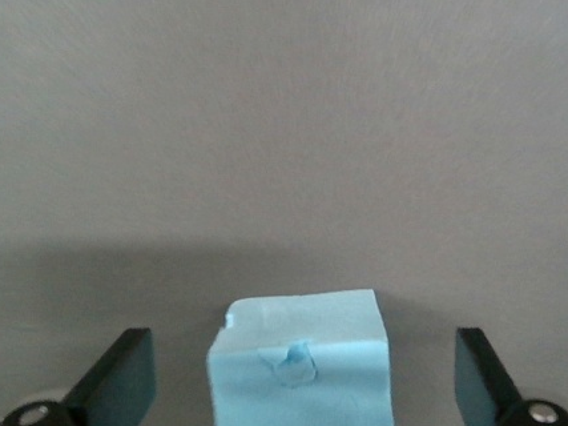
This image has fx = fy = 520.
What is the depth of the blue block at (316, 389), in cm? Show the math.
Physical size ≈ 5.9 cm
Opposite edges: (213, 398), (389, 384)
Size in the image = sqrt((389 - 213)^2 + (398 - 384)^2) = 177 px
Depth = focal length * physical size / size in the image = 520 * 5.9 / 177 = 17.3 cm
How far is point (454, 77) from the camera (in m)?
0.224
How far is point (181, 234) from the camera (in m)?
0.224
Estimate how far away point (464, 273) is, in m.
0.229
